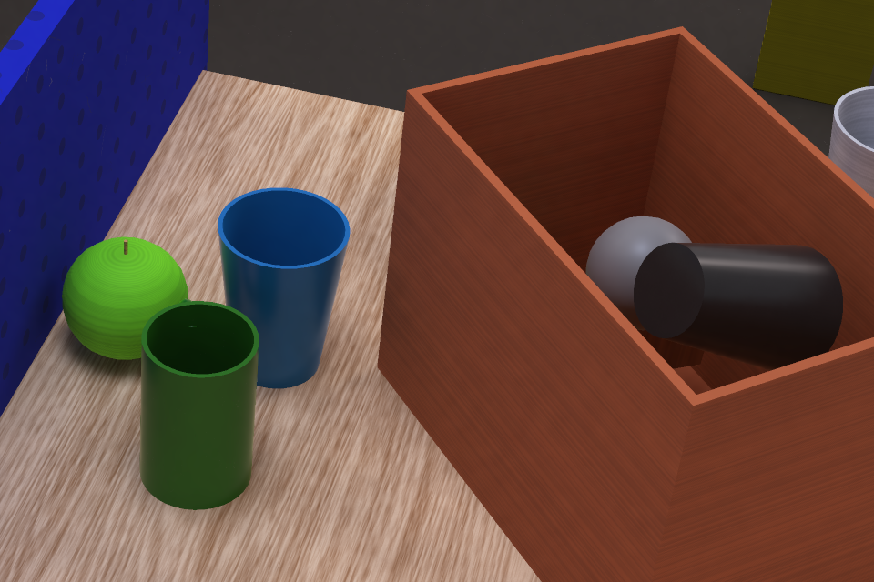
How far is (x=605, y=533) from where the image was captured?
116.2 cm

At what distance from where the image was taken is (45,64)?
4.089 ft

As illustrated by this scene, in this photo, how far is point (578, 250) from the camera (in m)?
1.402

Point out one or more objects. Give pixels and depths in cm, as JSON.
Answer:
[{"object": "cup", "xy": [741, 300], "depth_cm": 114.2}]

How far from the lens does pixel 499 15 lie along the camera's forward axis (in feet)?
10.999

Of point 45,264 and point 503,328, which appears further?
point 45,264

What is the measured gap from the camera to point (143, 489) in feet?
4.177

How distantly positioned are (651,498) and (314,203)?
1.121ft

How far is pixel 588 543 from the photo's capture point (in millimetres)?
1183

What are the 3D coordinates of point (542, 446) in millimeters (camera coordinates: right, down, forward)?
(60, 89, 1203)

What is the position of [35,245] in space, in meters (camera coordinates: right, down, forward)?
(-0.250, -0.029, 1.303)

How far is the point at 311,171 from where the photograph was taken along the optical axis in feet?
5.059

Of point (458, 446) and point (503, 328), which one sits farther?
point (458, 446)

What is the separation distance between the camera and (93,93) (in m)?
1.356

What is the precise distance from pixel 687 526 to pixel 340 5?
7.566 ft

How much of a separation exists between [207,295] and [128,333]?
0.365 ft

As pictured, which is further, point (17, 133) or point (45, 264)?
point (45, 264)

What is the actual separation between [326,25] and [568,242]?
1941 millimetres
